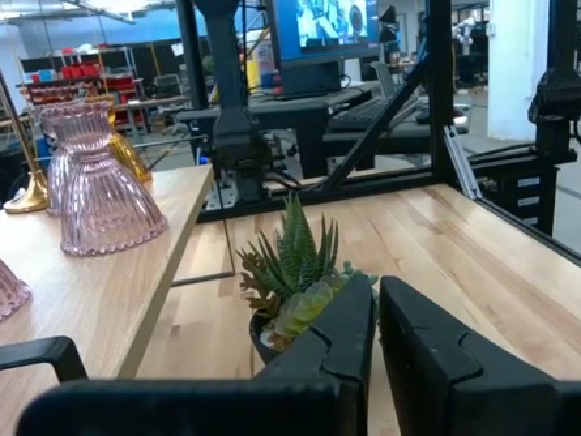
The camera is separated from pixel (x=230, y=26) by 66 centimeters.
The estimated distance from pixel (x=97, y=243) to pixel (x=563, y=157) is 83 centimeters.
Along the camera's viewing axis, pixel (x=102, y=313) is 21 centimeters out.
Out of pixel (x=97, y=243) and pixel (x=283, y=359), closest to the camera is pixel (x=283, y=359).
Pixel (x=67, y=377) and pixel (x=230, y=26) are 63 centimeters apart.
Comparing how far pixel (x=563, y=157) and pixel (x=528, y=289) are from the camera, the nearer is pixel (x=528, y=289).
